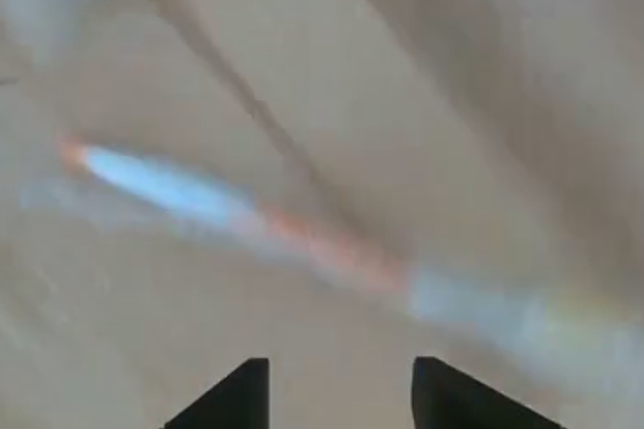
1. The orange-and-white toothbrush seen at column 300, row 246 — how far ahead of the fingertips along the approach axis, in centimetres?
7.4 centimetres.
